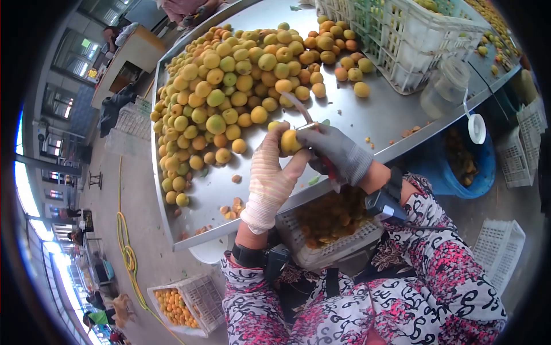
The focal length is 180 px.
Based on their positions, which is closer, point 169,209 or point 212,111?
point 212,111

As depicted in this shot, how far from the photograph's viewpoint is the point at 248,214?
26.0 centimetres

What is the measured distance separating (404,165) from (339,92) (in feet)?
1.11

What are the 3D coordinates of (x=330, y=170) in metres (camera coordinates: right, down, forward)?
(0.078, -0.004, 0.294)

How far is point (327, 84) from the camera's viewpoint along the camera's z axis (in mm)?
431

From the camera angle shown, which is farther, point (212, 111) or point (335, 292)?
point (212, 111)

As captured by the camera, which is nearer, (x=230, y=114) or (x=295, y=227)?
(x=230, y=114)

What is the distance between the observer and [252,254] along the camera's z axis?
26.4 centimetres

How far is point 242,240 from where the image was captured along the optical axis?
26.3cm

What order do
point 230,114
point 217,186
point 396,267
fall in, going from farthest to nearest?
1. point 217,186
2. point 230,114
3. point 396,267

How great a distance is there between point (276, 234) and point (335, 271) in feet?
0.74

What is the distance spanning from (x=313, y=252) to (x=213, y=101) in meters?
0.60

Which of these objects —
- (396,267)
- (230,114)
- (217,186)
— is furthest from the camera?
(217,186)

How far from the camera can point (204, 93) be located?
381 millimetres

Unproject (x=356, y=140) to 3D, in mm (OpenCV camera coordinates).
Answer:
(169, -79, 389)

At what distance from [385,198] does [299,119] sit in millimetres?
309

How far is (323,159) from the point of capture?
289 millimetres

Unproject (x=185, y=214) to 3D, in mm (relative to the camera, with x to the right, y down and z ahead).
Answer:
(-326, 137, 500)

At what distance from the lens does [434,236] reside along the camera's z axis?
19.3cm

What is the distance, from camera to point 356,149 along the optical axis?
24.6cm

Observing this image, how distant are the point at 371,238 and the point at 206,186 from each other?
0.51 metres

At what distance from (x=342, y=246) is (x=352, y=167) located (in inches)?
14.99

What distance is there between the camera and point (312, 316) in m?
0.24
